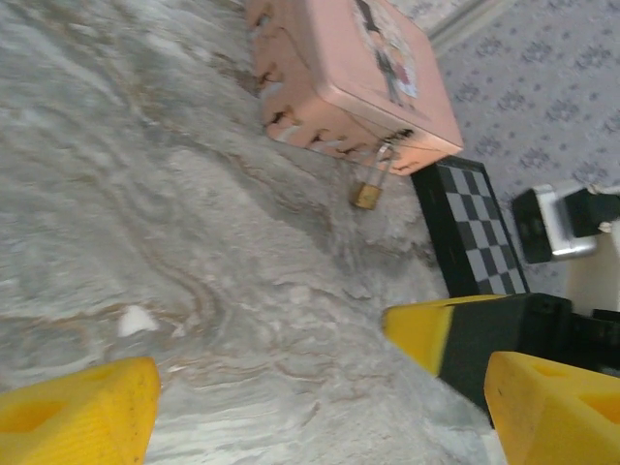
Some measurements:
* **distance the pink tin at <329, 58> to the padlock at <366, 190> (metres):** 0.143
* **estimated 3D distance, the spot at <108, 234> to the spot at <467, 374> (metres):** 0.214
* **measured depth of the pink tin at <329, 58> (metres):** 0.308
* **depth reading for the spot at <467, 374> (metres):** 0.178
* **which farther the padlock at <366, 190> vs the spot at <28, 146>:** padlock at <366, 190>
* **camera depth of the spot at <108, 234> (metres):** 0.229
* **spatial distance the spot at <222, 277> to the spot at <450, 290> (metres):** 0.328
